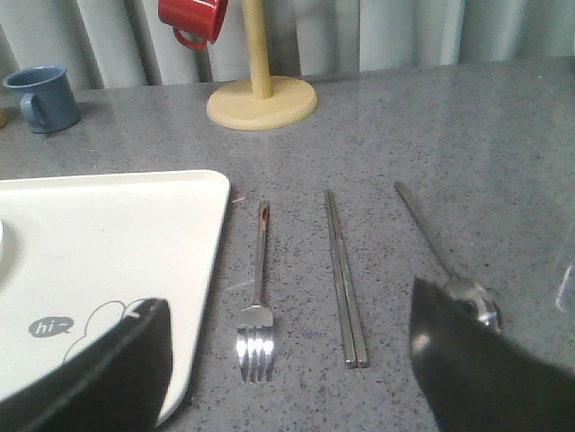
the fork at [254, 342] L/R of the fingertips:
Left.
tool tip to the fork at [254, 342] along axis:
5.6 inches.
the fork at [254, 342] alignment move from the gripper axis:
Left: 0.9 inches and down: 4.5 inches.
